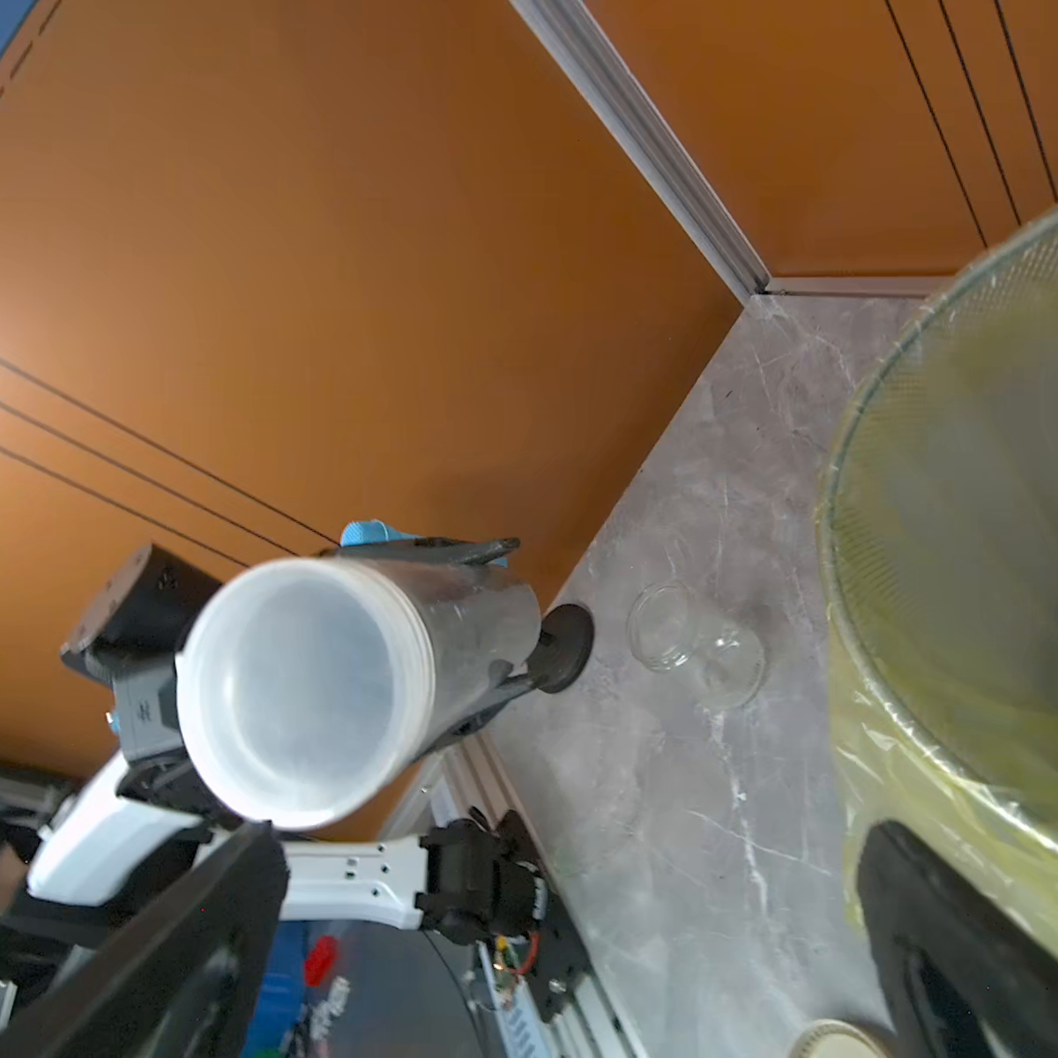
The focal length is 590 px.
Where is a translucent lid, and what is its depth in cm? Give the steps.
Location: (302, 663)
Edges: (178, 696), (433, 691)
Size in pixels = √((433 − 178)² + (696 − 691)²) = 255 px
True size ≈ 5.3 cm
Distance = focal length × true size ÷ size in pixels = 590 × 5.3 ÷ 255 = 12.3 cm
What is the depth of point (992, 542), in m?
0.32
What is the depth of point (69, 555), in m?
0.63
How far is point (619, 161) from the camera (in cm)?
76.9
